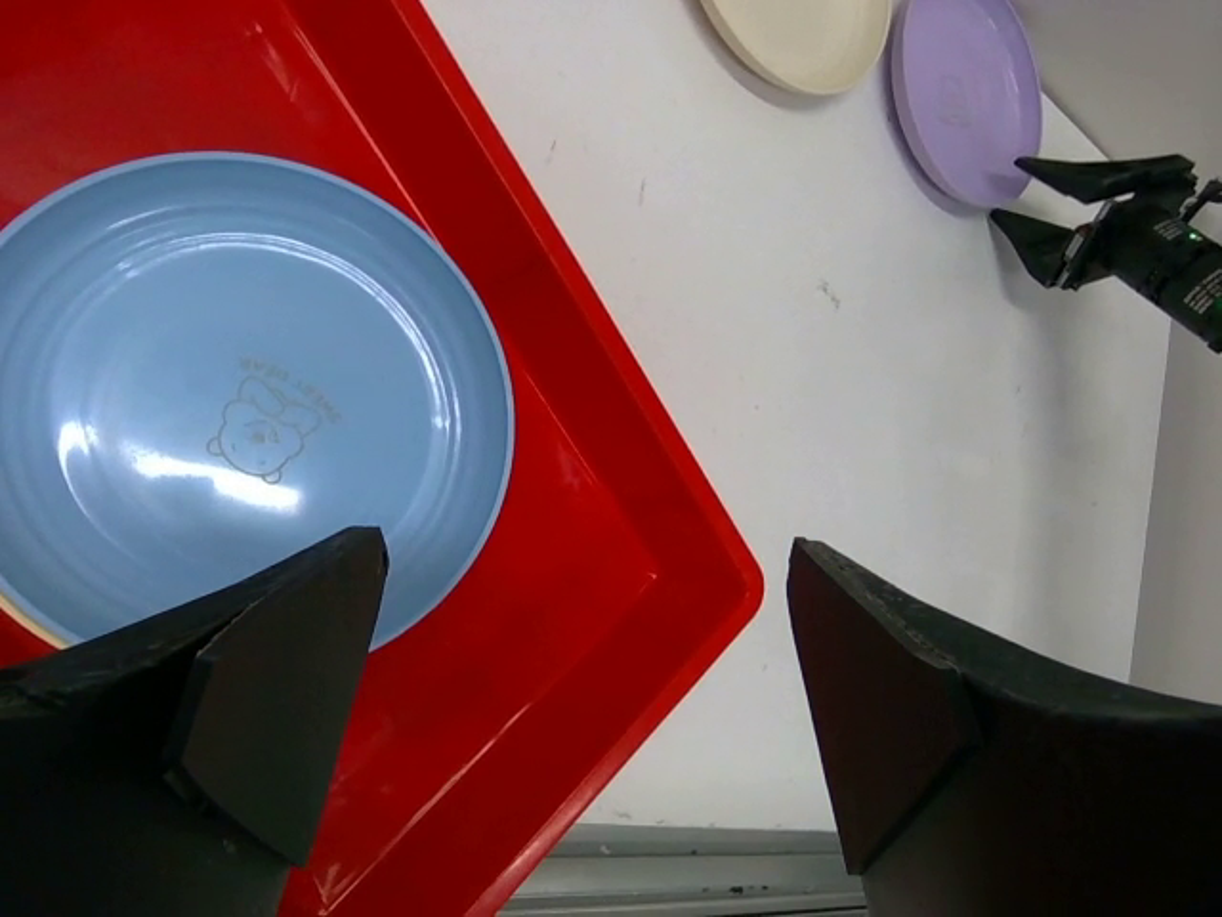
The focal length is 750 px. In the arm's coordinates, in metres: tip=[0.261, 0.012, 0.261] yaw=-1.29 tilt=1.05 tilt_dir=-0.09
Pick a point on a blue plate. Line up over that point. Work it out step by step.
Blue plate: at (252, 367)
Where the gripper would land: (320, 524)
Gap right in the image ≈ -0.038 m
Gap up in the image ≈ 0.062 m
Image right, in the arm's axes = (cos(yaw), sin(yaw)) = (cos(-1.29), sin(-1.29)) = (0.277, -0.961)
Image up, in the arm's axes = (-sin(yaw), cos(yaw)) = (0.961, 0.277)
Move = gap right × image right + gap up × image up = -0.038 × (0.277, -0.961) + 0.062 × (0.961, 0.277) = (0.049, 0.054) m
Target = tip + move = (0.261, 0.012) + (0.049, 0.054) = (0.310, 0.066) m
Length of the move = √(0.049² + 0.054²) = 0.073 m
Lined up to begin with (within 0.02 m)? 0.073 ≥ 0.02, so no
